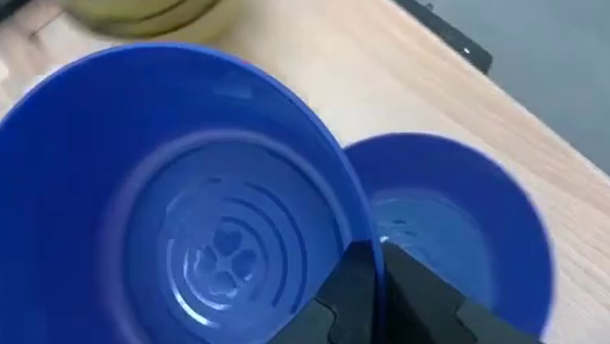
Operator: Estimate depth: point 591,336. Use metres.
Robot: about 0.202 metres
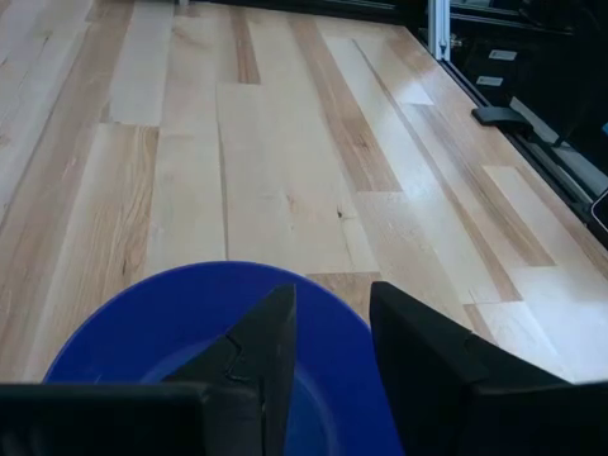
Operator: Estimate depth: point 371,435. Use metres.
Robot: about 0.153 metres
